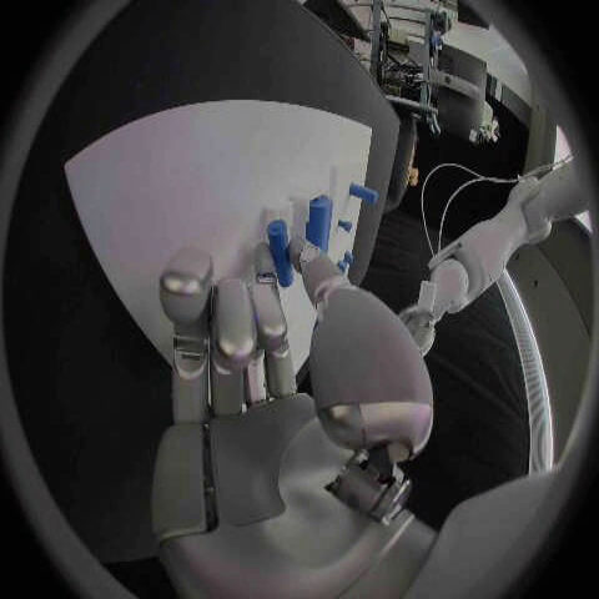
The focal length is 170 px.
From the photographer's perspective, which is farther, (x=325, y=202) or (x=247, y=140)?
(x=325, y=202)

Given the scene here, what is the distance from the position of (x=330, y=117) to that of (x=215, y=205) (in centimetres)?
14.7

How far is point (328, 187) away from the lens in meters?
0.183

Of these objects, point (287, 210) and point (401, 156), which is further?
point (401, 156)

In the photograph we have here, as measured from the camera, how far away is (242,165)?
0.097 meters

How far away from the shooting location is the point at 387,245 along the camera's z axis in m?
1.694

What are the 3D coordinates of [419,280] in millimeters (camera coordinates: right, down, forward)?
(1179, -141, 1322)

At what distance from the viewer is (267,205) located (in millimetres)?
127

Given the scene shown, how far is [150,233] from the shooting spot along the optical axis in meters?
0.070

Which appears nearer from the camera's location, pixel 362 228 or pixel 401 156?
pixel 362 228

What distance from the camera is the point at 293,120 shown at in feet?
0.361

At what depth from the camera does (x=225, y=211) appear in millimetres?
102

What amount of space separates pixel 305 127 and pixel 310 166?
32 mm

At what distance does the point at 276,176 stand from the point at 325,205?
0.170 feet

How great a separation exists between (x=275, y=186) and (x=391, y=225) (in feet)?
8.006

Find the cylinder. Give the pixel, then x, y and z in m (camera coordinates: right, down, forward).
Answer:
[320, 221], at (0.024, -0.059, 0.154)

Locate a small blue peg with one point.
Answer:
[277, 236]

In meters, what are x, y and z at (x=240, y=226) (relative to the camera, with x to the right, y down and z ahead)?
(-0.040, -0.043, 0.116)

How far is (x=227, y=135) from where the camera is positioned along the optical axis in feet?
0.264
